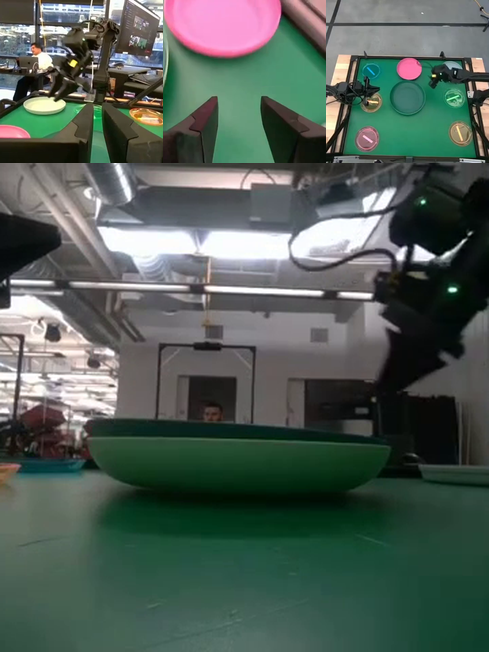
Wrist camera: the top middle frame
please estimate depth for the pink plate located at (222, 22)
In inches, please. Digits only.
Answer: 10.4
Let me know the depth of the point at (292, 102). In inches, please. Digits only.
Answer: 9.5
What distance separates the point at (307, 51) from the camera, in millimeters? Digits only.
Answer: 287
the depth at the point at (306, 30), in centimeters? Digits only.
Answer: 28.9
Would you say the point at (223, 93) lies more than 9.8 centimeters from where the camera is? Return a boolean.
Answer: True
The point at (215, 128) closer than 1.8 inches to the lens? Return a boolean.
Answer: False
